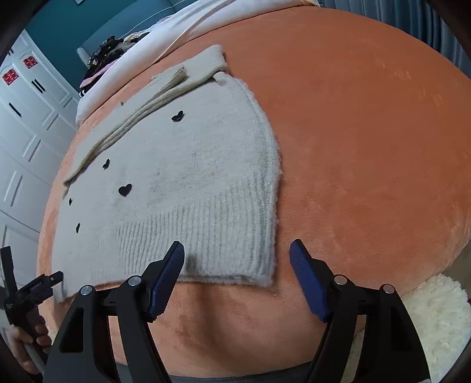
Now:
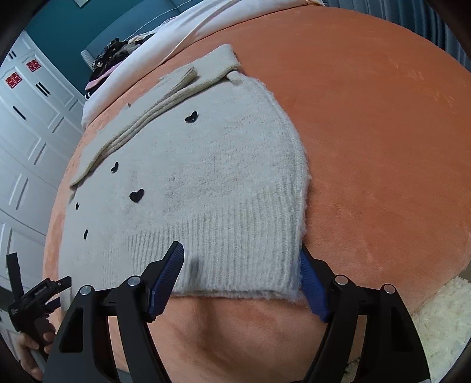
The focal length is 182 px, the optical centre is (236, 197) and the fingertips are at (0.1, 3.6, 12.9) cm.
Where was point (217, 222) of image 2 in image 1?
[194, 213]
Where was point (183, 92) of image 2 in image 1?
[172, 92]
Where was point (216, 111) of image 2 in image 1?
[200, 110]
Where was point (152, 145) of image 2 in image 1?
[140, 142]
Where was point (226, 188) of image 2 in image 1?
[204, 182]
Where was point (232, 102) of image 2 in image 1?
[216, 102]
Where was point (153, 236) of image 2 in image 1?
[138, 227]
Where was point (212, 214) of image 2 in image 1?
[190, 206]
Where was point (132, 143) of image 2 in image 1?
[123, 141]
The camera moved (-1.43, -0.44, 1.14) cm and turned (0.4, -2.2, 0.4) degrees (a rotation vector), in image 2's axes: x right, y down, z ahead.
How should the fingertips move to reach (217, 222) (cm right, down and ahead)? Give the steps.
Match in image 1: (194, 213)
Lens distortion: small
With the camera's turn undone = (194, 213) rotated by (-0.4, 2.2, -0.4) degrees = (201, 214)
Parallax in x = 201 - 217 = -16 px
Pixels from centre = 201 - 236 = -35 px
Depth = (focal length * move right - pixels from centre * move ahead) / parallax = (182 * (-1.43) - (-35) * 1.14) / (-16) = (-260.26 - (-39.9)) / (-16) = -220.36 / (-16) = 13.8 cm
Right of the camera = (x - centre x) * depth / focal length = (217 - 236) * 13.8 / 182 = -1.4 cm
Down from the camera = (y - centre y) * depth / focal length = (222 - 197) * 13.8 / 182 = 1.9 cm
Offset = (right, down, depth) - fingertips = (-1.4, 1.9, 13.8) - (0.1, 3.6, 12.9) = (-1.5, -1.7, 0.9) cm
Is that point where the fingertips would close? maybe
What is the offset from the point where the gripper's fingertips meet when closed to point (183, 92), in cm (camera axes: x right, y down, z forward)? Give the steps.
Match in image 1: (172, 92)
Lens distortion: too large to triangulate
Estimated depth ~ 25.6 cm
Right of the camera ~ -8.7 cm
Down from the camera ~ -17.2 cm
Offset = (right, down, depth) - fingertips = (-8.7, -17.2, 25.6) - (0.1, 3.6, 12.9) = (-8.8, -20.8, 12.7) cm
Is that point where the fingertips would close? no
